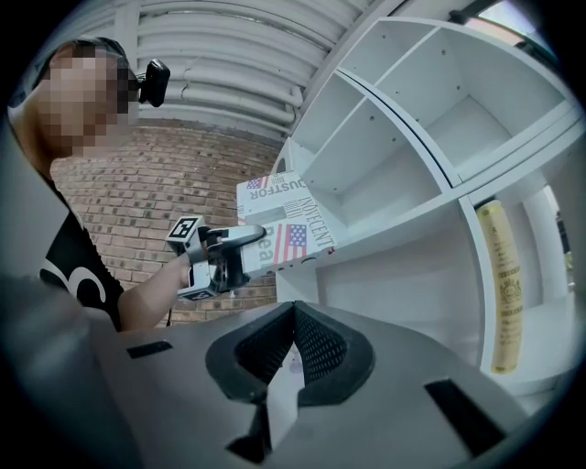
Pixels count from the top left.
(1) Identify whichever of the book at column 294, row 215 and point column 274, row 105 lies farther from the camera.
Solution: Point column 274, row 105
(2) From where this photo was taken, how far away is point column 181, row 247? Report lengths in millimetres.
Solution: 217 millimetres
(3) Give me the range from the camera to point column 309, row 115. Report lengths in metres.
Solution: 0.538 metres
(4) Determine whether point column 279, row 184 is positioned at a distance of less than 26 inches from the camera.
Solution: Yes
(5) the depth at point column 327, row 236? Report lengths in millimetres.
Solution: 246 millimetres
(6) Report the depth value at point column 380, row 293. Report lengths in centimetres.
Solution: 45.6 centimetres
